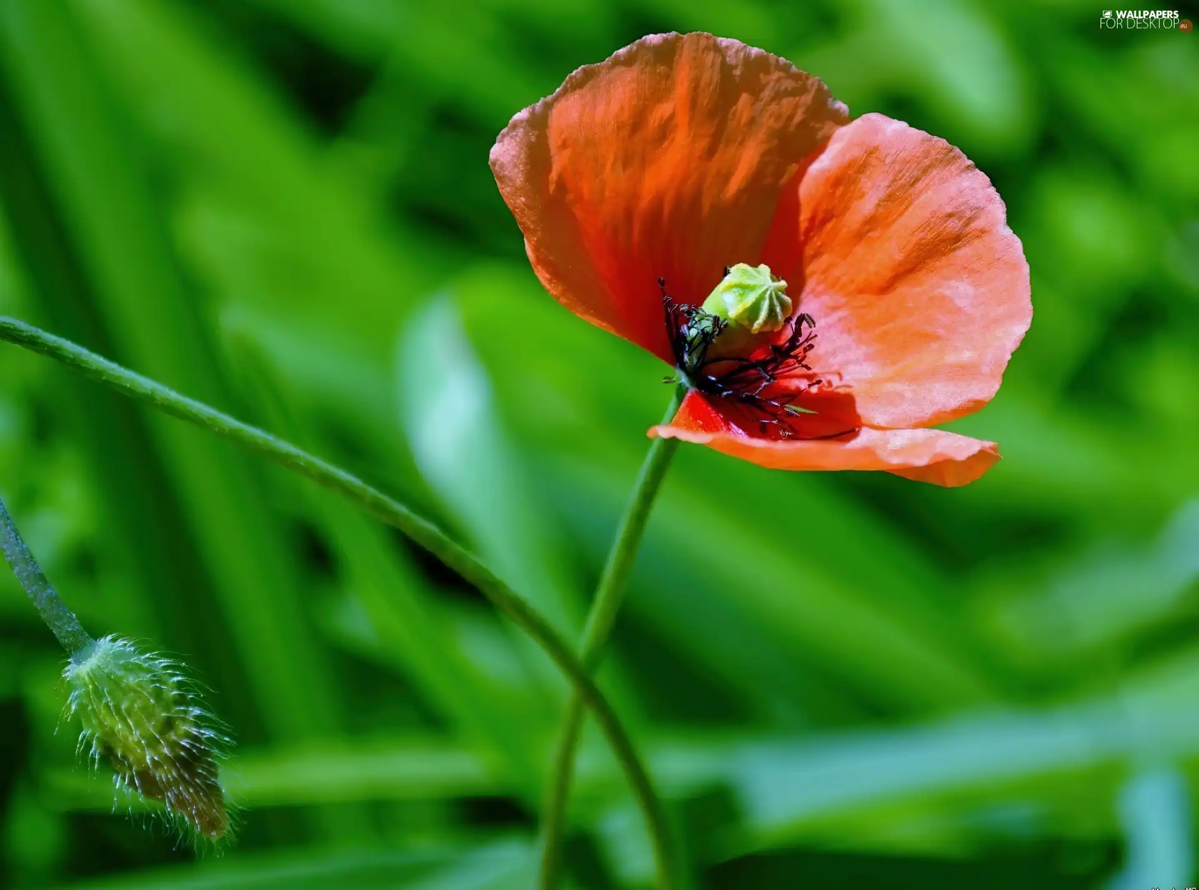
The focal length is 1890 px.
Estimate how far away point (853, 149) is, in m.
0.17
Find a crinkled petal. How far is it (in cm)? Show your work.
Pixel: (657, 173)
Endpoints: (532, 264), (801, 72)
Span in the image = √((801 − 532)² + (264 − 72)²) = 330 px
True span ≈ 3.0 cm
Distance from the camera = focal length × true span / span in the image = 1890 × 3.0 / 330 = 17.2 cm
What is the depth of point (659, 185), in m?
0.17
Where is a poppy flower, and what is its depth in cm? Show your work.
Pixel: (774, 250)
Endpoints: (534, 105), (994, 393)
Span in the image = √((994 − 534)² + (393 − 105)²) = 543 px
True span ≈ 5.0 cm
Distance from the camera = focal length × true span / span in the image = 1890 × 5.0 / 543 = 17.4 cm
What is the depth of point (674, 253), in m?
0.18
